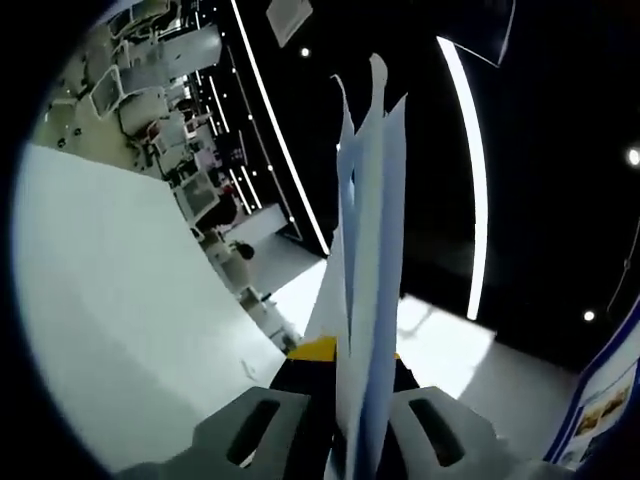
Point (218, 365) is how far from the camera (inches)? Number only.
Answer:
9.7
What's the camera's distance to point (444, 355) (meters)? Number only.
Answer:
2.233
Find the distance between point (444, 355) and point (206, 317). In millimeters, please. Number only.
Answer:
2848
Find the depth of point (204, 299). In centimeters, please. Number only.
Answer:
41.2
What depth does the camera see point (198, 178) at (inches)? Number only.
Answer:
65.4
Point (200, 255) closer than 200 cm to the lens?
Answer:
yes
